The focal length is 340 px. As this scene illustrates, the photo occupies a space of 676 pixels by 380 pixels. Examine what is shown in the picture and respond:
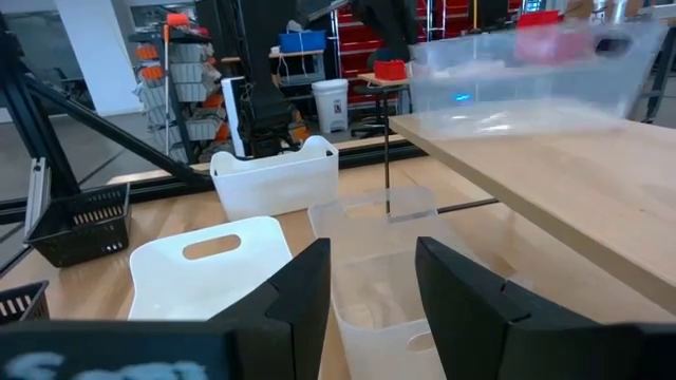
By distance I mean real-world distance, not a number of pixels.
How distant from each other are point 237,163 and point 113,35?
4.530 m

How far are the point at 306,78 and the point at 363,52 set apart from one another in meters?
0.657

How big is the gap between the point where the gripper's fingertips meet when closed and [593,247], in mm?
122

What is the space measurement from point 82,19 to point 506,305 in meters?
5.172

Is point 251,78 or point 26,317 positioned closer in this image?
point 26,317

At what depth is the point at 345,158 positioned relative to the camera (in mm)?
670

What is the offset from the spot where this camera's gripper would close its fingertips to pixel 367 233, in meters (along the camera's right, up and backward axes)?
(0.027, -0.038, -0.341)

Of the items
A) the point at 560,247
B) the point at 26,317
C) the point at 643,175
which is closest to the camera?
the point at 643,175

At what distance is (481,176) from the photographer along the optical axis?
9.54 inches

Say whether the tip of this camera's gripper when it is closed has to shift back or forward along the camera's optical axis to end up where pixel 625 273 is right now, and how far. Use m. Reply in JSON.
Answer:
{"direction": "forward", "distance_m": 0.038}

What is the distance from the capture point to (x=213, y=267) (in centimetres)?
35.2

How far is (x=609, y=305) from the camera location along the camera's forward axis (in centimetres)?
30.5

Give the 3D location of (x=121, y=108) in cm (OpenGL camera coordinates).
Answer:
(-273.3, 104.4, -425.9)

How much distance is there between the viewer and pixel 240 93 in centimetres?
61.3

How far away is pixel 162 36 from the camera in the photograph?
79.90 inches

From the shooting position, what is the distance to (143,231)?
0.510 metres

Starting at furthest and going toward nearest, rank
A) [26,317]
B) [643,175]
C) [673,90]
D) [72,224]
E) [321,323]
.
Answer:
[673,90] → [72,224] → [26,317] → [643,175] → [321,323]

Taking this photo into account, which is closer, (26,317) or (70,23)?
(26,317)

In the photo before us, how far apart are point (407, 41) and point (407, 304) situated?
27.2 cm

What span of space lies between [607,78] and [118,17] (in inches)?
195.32

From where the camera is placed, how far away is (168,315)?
0.337 metres

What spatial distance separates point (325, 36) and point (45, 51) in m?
3.423

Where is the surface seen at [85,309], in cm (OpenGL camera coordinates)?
(-27.2, -12.7, -36.1)

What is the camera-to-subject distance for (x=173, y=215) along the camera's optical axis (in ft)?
1.798

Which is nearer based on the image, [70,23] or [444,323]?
[444,323]

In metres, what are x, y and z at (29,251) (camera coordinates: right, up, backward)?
(-0.445, -0.088, -0.485)

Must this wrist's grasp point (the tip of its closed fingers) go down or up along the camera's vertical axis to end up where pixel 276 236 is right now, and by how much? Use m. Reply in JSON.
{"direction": "down", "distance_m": 0.028}
